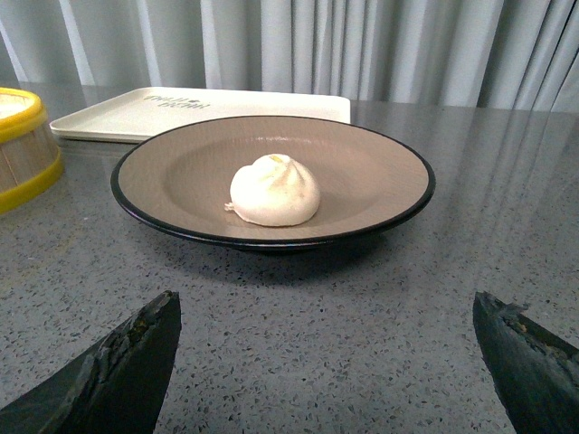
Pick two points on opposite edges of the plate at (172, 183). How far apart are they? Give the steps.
Actual size ≈ 20.4 cm
Opposite edges: (111, 183), (434, 183)
Apparent size = 434 − 111 = 323 px
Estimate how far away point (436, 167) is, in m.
0.389
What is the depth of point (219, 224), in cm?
19.7
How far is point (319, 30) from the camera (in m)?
0.606
